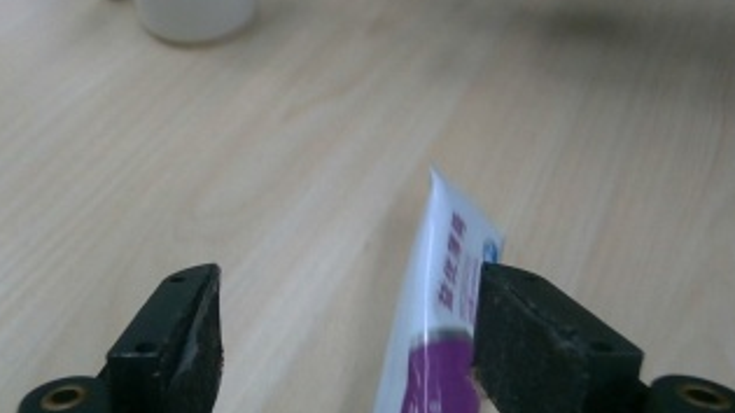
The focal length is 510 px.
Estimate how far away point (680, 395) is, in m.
0.064
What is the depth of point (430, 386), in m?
0.143
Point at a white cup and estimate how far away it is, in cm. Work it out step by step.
Position in the image: (192, 12)
Edge pixels: (138, 14), (253, 14)
Size in the image = 253 − 138 = 115 px
Actual size ≈ 6.3 cm
Distance = focal length × actual size ÷ size in the image = 510 × 6.3 ÷ 115 = 27.9 cm
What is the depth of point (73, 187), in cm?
23.0
